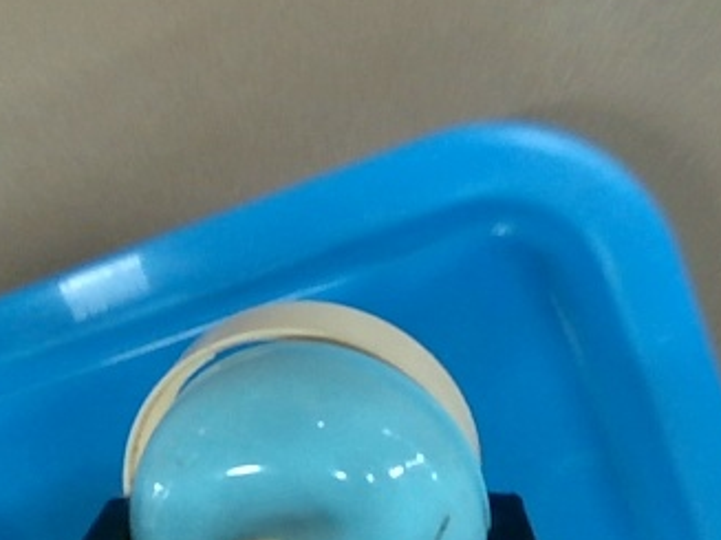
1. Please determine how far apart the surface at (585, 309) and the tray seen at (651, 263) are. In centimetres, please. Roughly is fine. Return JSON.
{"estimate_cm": 2}
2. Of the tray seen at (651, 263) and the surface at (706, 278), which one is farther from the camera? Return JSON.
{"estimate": "surface at (706, 278)"}
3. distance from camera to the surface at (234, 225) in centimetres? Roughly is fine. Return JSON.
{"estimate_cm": 17}
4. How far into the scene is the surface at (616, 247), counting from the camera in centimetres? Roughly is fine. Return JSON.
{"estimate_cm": 16}
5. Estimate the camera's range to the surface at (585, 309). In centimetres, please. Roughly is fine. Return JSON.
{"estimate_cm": 18}
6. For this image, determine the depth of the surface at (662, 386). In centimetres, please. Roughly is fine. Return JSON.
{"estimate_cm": 17}
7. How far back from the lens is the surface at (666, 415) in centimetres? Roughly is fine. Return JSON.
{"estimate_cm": 17}
